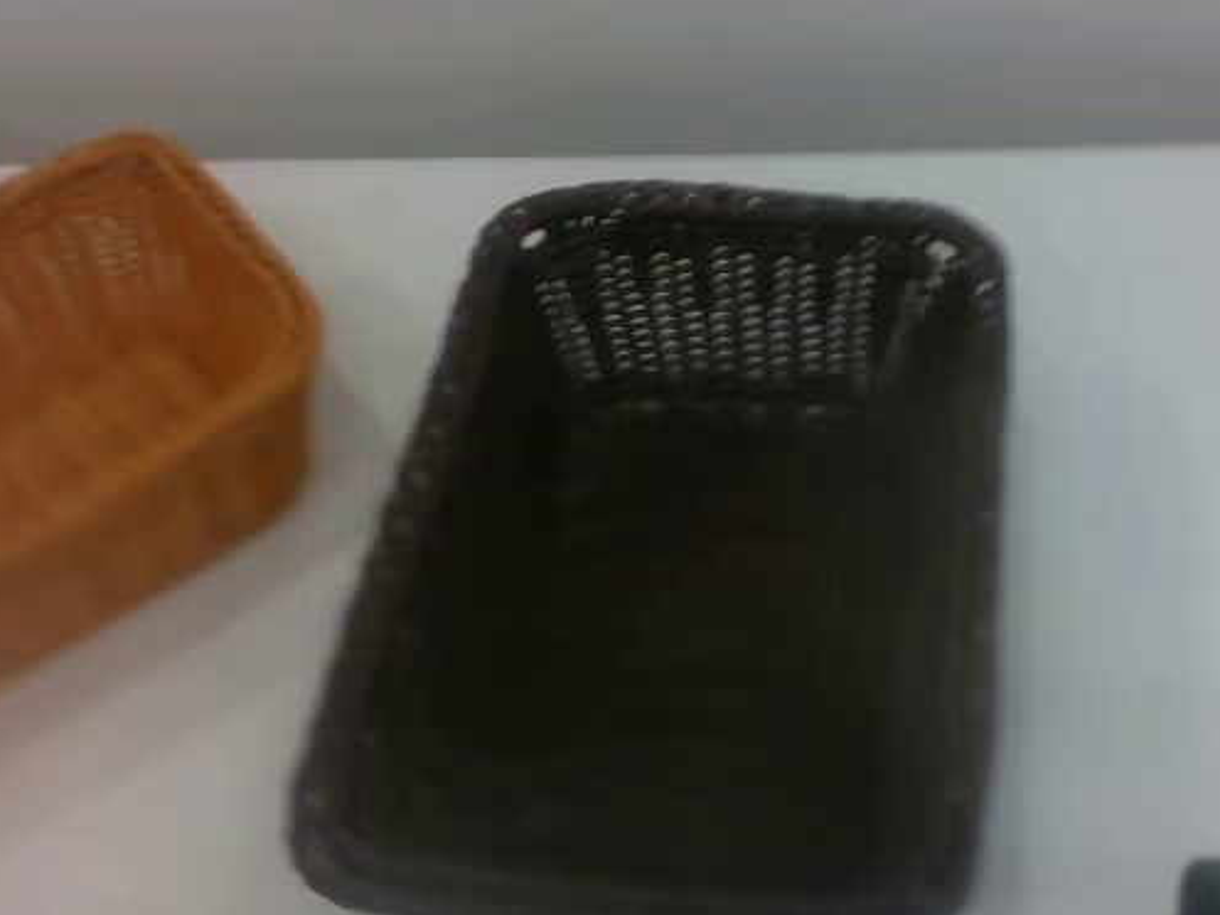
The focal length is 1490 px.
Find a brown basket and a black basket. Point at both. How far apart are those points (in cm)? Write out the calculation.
Brown basket: at (146, 323), depth ≈ 66.0 cm
Black basket: at (655, 712), depth ≈ 54.5 cm
Difference across the image ≈ 28.0 cm
Depth difference = 66.0 − 54.5 = 11.5 cm
Straight-line distance = √(difference across the image² + depth difference²) = √(28.0² + 11.5²) = 30.3 cm
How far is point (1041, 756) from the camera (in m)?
0.53
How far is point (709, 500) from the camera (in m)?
0.60
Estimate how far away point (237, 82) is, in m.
0.78
